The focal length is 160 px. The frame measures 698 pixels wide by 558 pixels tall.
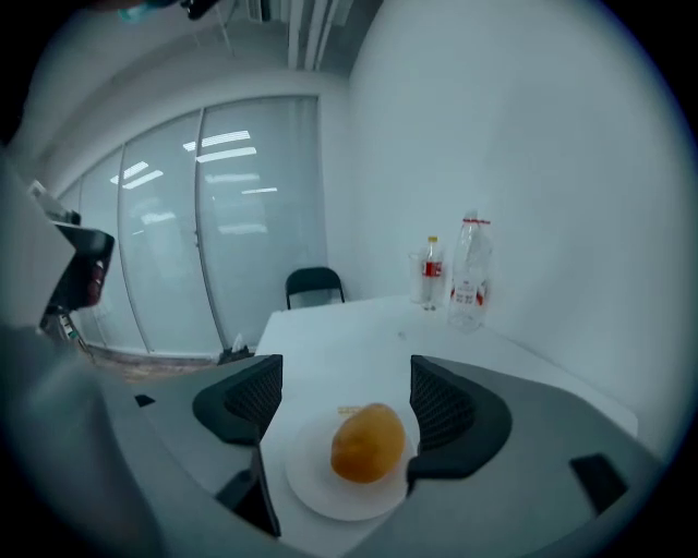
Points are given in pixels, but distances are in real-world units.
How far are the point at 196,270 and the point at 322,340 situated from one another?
1.55m

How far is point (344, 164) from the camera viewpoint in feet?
4.34

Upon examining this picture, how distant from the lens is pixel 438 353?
0.34m

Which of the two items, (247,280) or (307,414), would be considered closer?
(307,414)

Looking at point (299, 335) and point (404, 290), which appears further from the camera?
point (404, 290)

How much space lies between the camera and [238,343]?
1.40m

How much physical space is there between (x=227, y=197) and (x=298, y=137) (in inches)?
32.60

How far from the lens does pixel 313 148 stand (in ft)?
4.12

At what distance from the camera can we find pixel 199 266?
119.3cm

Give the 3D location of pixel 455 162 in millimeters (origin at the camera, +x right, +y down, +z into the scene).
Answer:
(327, -349, 398)

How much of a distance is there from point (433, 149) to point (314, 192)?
111.0 cm

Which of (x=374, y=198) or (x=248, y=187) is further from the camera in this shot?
(x=248, y=187)

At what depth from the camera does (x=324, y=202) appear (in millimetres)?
1365

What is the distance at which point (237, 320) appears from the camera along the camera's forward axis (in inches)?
54.88

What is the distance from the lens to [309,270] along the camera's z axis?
1.40 m

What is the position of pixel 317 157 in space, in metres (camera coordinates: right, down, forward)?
(-0.282, -1.070, 1.286)

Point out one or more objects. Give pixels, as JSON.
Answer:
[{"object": "food", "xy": [368, 444]}, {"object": "plate", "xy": [311, 485]}]

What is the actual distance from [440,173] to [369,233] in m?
0.69
